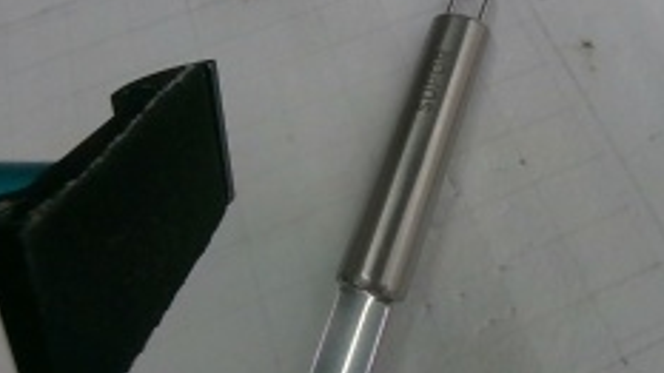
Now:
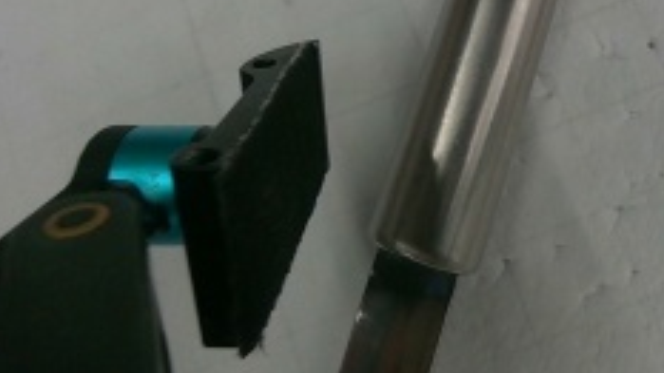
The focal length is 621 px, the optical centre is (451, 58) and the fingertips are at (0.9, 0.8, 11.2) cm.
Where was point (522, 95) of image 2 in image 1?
[436, 189]
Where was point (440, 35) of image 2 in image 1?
[386, 152]
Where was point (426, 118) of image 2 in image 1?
[375, 200]
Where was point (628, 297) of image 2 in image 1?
[509, 327]
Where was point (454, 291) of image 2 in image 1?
[389, 318]
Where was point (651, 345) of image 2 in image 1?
[525, 361]
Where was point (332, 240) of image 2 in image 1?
[311, 294]
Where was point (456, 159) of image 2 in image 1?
[394, 224]
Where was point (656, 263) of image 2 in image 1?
[527, 303]
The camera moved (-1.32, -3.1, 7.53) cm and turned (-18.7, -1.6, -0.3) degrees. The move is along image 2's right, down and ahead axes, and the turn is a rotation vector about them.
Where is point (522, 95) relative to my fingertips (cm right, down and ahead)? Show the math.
Match in image 1: (436, 189)
Lens distortion: small
With the camera's turn undone = (436, 189) rotated by (18.7, 1.6, 0.3) degrees = (453, -16)
Parallax in y = -16 - 95 = -111 px
Pixels from centre = -16 - 58 = -74 px
Depth = (focal length * move down - pixels from centre * move ahead) / parallax = (621 * (-3.1) - (-74) * 7.53) / (-111) = (-1925.1 - (-557.22)) / (-111) = -1367.88 / (-111) = 12.3 cm
Right of the camera = (x - centre x) * depth / focal length = (522 - 451) * 12.3 / 621 = 1.4 cm
Down from the camera = (y - centre y) * depth / focal length = (95 - 58) * 12.3 / 621 = 0.7 cm
From the fingertips = (right, down, depth) - fingertips = (1.4, 0.7, 12.3) - (0.9, 0.8, 11.2) = (0.5, -0.1, 1.1) cm
Would the fingertips close on that exact spot? maybe
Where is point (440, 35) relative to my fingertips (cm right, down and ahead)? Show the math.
Match in image 1: (386, 152)
Lens distortion: small
With the camera's turn undone = (386, 152) rotated by (18.7, 1.6, 0.3) degrees = (403, -53)
Parallax in y = -53 - 35 = -88 px
Pixels from centre = -53 - 58 = -111 px
Depth = (focal length * move down - pixels from centre * move ahead) / parallax = (621 * (-3.1) - (-111) * 7.53) / (-88) = (-1925.1 - (-835.83)) / (-88) = -1089.27 / (-88) = 12.4 cm
Right of the camera = (x - centre x) * depth / focal length = (440 - 451) * 12.4 / 621 = -0.2 cm
Down from the camera = (y - centre y) * depth / focal length = (35 - 58) * 12.4 / 621 = -0.5 cm
From the fingertips = (right, down, depth) - fingertips = (-0.2, -0.5, 12.4) - (0.9, 0.8, 11.2) = (-1.1, -1.3, 1.2) cm
Would the fingertips close on that exact spot? maybe
